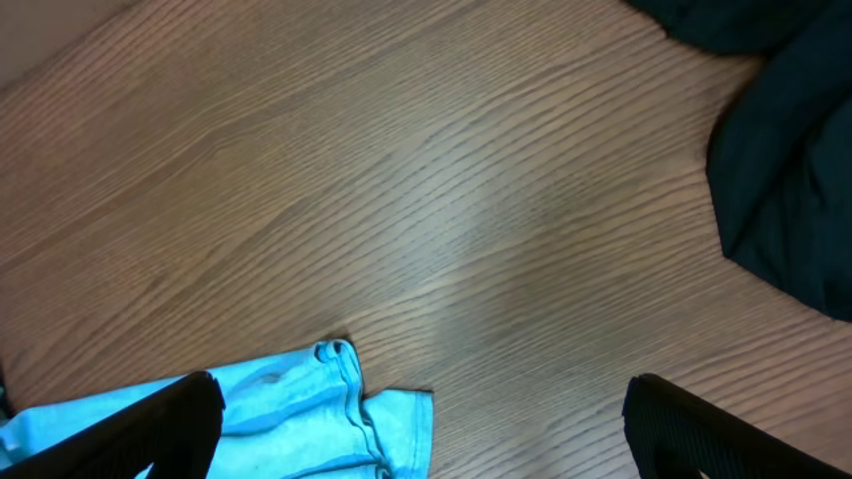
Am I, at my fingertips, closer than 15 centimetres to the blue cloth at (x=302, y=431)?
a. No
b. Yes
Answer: a
